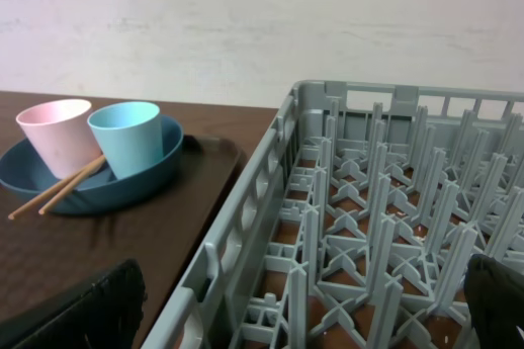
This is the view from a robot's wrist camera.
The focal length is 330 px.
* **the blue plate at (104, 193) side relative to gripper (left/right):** left
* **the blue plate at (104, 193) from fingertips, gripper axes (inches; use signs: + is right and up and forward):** [-8, -4, 9]
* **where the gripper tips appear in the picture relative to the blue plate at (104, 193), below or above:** below
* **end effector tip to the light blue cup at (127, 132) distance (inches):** 13
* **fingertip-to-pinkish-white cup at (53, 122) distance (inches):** 15
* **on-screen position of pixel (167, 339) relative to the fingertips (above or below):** below
